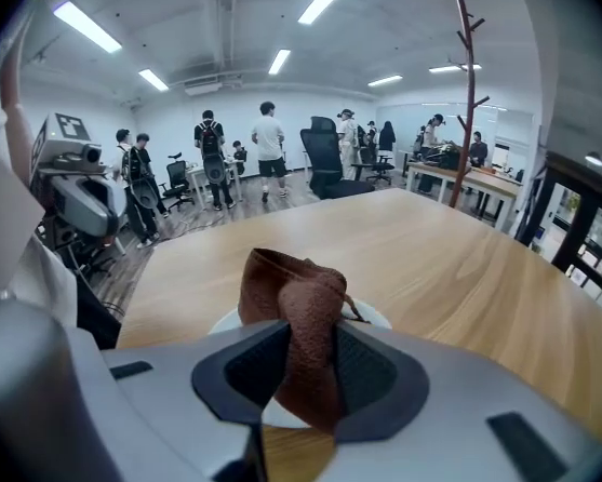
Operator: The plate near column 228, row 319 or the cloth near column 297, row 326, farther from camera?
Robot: the plate
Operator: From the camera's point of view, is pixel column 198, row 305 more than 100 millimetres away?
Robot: yes
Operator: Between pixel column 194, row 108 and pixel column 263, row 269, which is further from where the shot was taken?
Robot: pixel column 194, row 108
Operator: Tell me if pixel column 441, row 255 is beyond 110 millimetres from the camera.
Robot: yes
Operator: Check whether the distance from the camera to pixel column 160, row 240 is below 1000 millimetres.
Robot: no
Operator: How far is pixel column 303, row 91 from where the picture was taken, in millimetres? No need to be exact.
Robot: 3934 millimetres
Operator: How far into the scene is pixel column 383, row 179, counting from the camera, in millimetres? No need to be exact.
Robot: 3884 millimetres
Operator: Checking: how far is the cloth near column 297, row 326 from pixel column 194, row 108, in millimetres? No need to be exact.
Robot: 5580 millimetres
